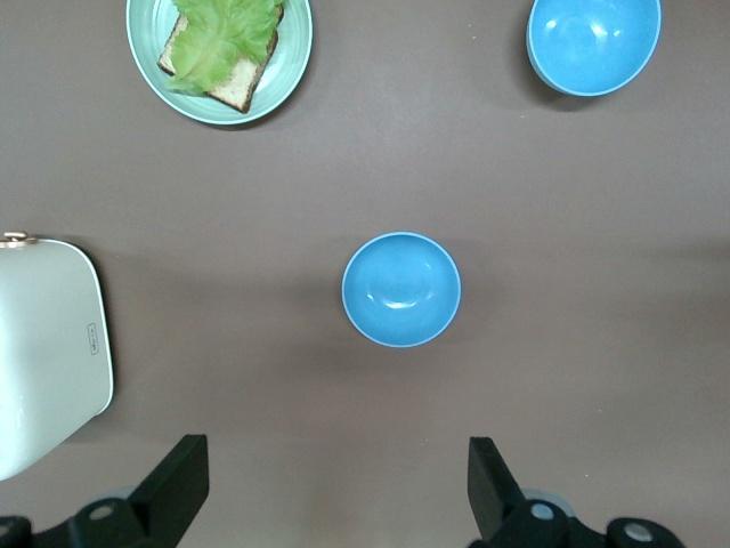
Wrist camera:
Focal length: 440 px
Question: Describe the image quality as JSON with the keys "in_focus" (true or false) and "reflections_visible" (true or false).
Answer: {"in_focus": true, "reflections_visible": true}

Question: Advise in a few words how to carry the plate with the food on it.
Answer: Keep it level, move slowly

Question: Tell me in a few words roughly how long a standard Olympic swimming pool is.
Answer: 50 metres

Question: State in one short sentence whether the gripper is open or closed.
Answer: The gripper is open.

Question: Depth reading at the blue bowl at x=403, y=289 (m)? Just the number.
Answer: 0.552

